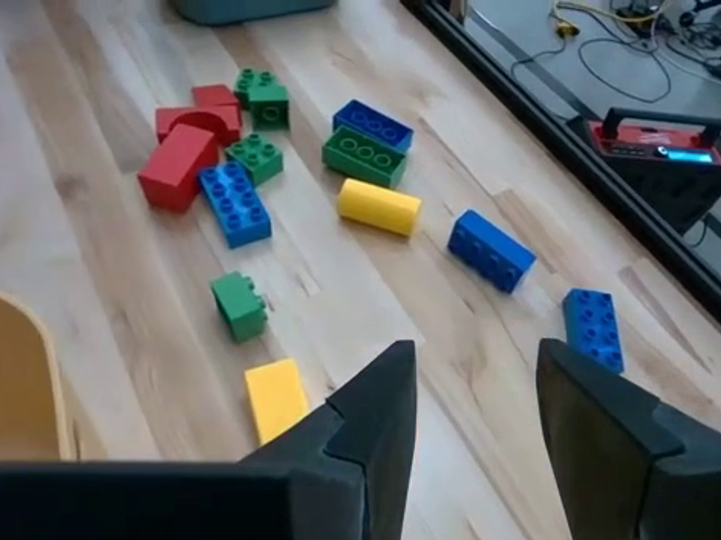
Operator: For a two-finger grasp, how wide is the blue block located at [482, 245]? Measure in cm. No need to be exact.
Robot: 3 centimetres.
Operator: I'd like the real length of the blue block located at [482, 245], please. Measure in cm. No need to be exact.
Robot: 6 centimetres.
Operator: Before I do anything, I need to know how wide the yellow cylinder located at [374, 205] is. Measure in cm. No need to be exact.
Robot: 3 centimetres.
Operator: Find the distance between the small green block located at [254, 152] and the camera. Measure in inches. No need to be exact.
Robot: 15 inches.
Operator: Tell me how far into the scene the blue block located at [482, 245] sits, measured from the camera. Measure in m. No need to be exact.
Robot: 0.37 metres.
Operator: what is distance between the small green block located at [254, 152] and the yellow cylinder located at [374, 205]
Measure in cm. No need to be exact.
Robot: 11 centimetres.
